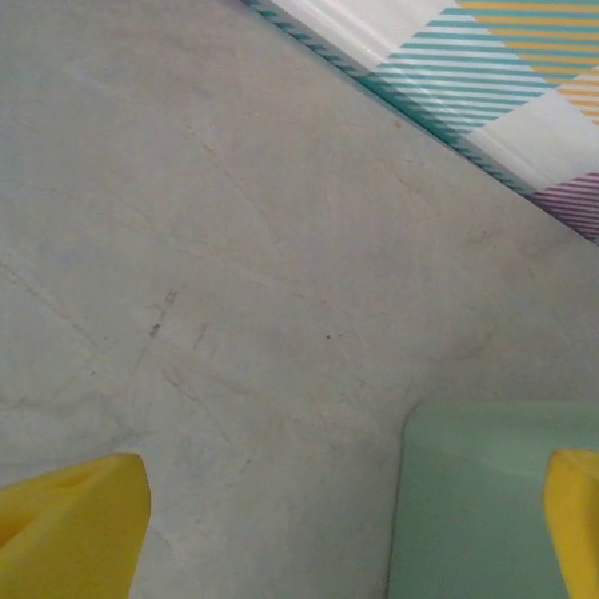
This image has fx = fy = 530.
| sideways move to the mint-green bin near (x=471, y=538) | 2.5 in to the right |
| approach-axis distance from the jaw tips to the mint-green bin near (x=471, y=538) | 4.2 in |
